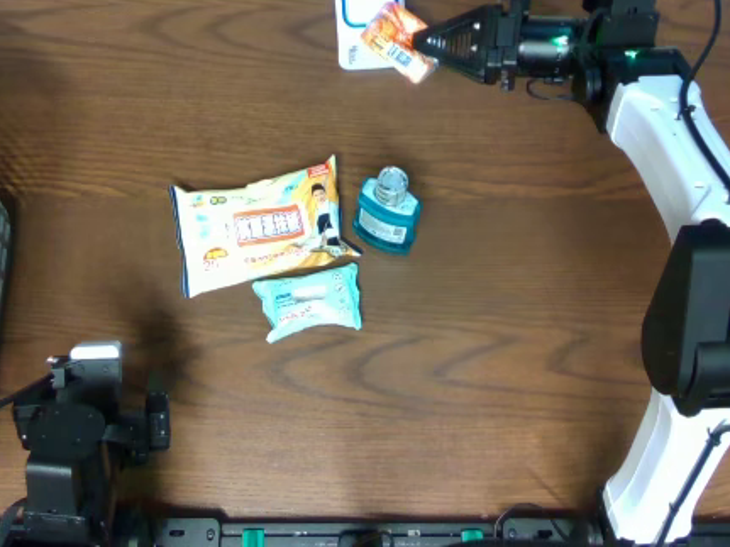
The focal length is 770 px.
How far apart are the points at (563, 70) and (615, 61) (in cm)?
8.3
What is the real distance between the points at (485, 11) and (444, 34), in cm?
4.5
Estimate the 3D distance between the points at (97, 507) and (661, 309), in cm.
46.2
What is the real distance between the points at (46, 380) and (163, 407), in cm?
11.7
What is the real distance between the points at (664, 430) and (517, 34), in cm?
36.1
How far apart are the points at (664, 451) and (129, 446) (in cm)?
46.4
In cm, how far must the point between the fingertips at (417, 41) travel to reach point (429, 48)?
1.6
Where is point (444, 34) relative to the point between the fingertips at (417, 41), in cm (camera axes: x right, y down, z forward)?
2.5, -0.4, -1.1
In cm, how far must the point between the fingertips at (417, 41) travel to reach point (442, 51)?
3.0
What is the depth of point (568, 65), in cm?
72.3
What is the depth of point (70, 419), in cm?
60.7
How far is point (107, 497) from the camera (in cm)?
64.8
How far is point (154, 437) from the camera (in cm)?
75.2
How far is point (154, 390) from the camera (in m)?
0.741
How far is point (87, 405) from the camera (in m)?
0.621
